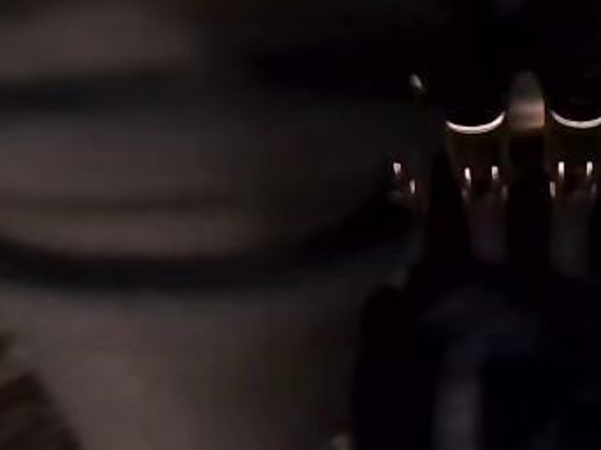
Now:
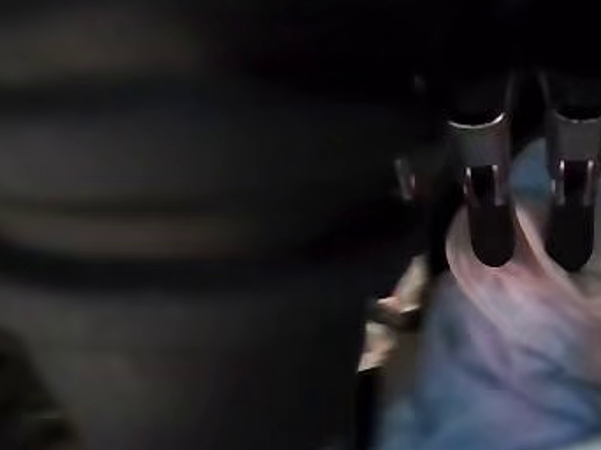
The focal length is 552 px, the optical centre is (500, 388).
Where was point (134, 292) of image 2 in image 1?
on the gripper
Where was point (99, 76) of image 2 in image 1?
on the gripper
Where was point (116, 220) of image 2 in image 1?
on the gripper
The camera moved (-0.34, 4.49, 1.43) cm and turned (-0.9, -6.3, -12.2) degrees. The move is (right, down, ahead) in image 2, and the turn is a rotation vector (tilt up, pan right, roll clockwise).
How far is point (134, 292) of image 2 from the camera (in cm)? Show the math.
Match in image 1: it moves with the camera, so can't triangulate
Estimated depth: about 9.0 cm
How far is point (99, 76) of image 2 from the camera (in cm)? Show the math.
Match in image 1: it moves with the camera, so can't triangulate
Estimated depth: about 6.5 cm
